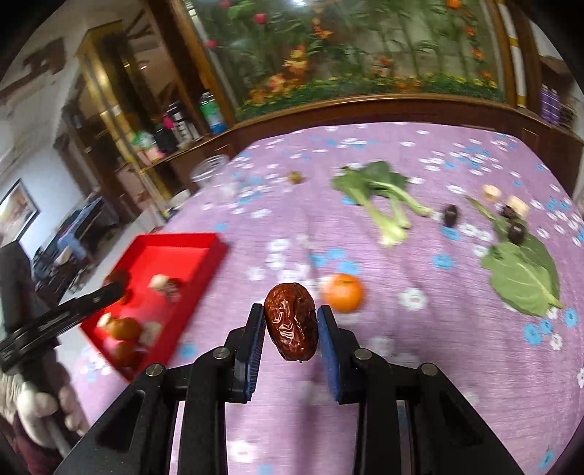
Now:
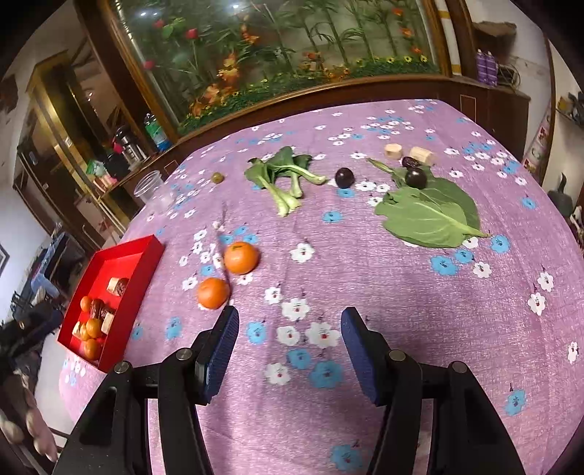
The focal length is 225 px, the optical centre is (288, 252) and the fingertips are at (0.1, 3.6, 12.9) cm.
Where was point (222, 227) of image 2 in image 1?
[310, 244]
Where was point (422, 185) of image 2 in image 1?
[519, 242]
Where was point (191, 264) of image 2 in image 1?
[266, 281]
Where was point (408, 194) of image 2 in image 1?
[511, 251]
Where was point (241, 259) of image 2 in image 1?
[349, 297]
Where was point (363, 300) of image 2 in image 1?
[470, 363]
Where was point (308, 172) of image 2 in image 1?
[411, 199]
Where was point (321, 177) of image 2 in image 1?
[426, 209]
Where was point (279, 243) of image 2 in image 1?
[385, 281]
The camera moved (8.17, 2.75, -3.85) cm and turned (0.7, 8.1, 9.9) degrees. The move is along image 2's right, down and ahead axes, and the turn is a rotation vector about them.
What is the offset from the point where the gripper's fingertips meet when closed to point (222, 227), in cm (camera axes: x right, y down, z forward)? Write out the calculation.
In image 1: (310, 244)
Lens distortion: small
With the camera's turn undone = (310, 244) rotated by (-0.7, -8.1, -9.9) degrees = (277, 246)
Shift in x = 277 - 222 = 55 px
Pixels from centre = 277 - 288 = -11 px
Depth = (focal length * move right - pixels from centre * move ahead) / shift = (225 * 8.17 - (-11) * (-3.85)) / 55 = (1838.25 - 42.35) / 55 = 1795.9 / 55 = 32.7 cm
Right of the camera: about -10.1 cm
Down from the camera: about -3.7 cm
From the fingertips = (right, down, depth) - fingertips = (-10.1, -3.7, 32.7) - (0.1, 3.6, 12.9) = (-10.2, -7.3, 19.8) cm
If I closed now, would that point be between the fingertips? no
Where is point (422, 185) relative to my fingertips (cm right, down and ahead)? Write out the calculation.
In image 1: (519, 242)
Lens distortion: too large to triangulate
Estimated depth: about 23.1 cm
Right of the camera: about 16.4 cm
Down from the camera: about -8.1 cm
From the fingertips = (right, down, depth) - fingertips = (16.4, -8.1, 23.1) - (0.1, 3.6, 12.9) = (16.3, -11.7, 10.2) cm
If I closed now, would that point be between the fingertips? no
